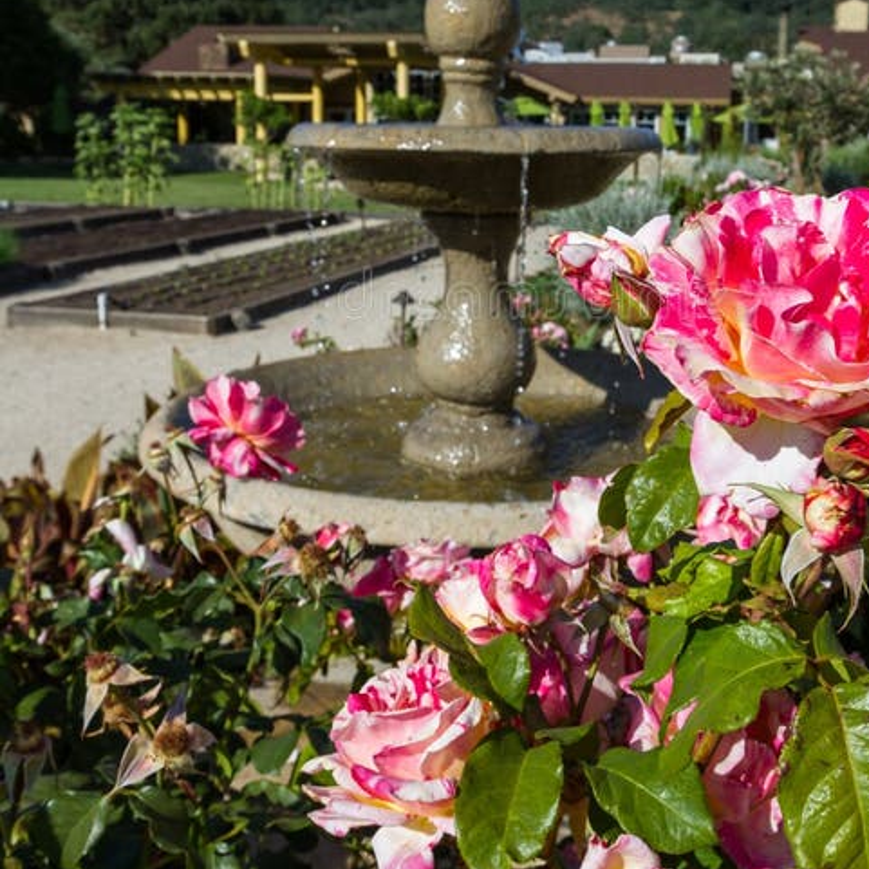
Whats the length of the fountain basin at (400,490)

1.22m

